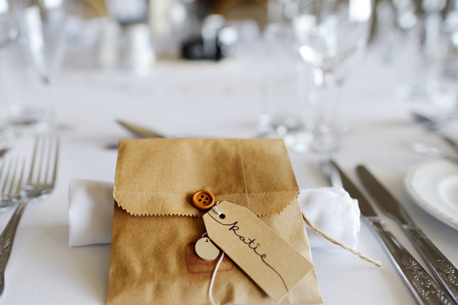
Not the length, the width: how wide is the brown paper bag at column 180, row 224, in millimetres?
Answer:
144 millimetres
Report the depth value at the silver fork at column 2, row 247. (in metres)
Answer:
0.379 metres
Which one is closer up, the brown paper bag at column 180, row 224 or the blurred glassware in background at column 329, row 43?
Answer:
the brown paper bag
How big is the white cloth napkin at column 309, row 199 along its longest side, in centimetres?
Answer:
22.1 centimetres
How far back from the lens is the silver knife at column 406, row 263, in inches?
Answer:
14.4 inches
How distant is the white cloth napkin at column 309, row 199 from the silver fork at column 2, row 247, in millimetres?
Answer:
237 millimetres
